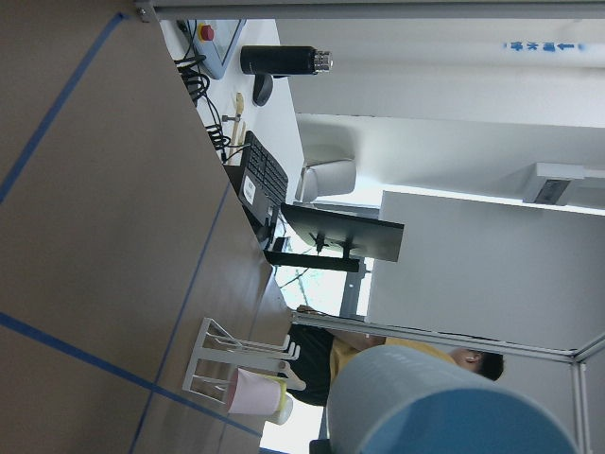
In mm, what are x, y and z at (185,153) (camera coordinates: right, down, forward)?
(-182, -118, 684)

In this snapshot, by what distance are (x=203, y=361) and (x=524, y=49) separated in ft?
7.51

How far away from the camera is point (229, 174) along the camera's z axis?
103.5cm

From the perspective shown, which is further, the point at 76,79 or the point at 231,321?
the point at 231,321

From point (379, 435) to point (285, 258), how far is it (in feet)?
3.81

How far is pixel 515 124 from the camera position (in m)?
2.23

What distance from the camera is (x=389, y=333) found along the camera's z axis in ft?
4.71

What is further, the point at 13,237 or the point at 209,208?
the point at 209,208

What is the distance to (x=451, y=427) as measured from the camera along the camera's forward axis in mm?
181

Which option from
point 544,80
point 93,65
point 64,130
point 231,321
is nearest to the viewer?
point 64,130

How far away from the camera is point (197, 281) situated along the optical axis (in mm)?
775

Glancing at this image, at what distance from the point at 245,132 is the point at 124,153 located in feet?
2.20

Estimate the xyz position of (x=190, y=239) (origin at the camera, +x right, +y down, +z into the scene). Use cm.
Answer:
(-18.7, 1.7, 73.3)

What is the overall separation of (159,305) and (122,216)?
170 millimetres

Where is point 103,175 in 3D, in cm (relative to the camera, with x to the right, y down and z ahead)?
(-23.0, -6.2, 50.7)

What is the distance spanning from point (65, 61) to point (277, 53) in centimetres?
72.6

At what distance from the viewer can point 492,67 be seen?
2.37 m

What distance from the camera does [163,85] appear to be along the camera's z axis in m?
0.60

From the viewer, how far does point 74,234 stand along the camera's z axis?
47.0cm

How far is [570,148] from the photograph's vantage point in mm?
2312

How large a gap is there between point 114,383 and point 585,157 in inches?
101.05

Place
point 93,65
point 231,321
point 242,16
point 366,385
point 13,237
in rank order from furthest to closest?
point 231,321, point 242,16, point 93,65, point 13,237, point 366,385

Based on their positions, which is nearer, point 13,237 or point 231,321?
point 13,237
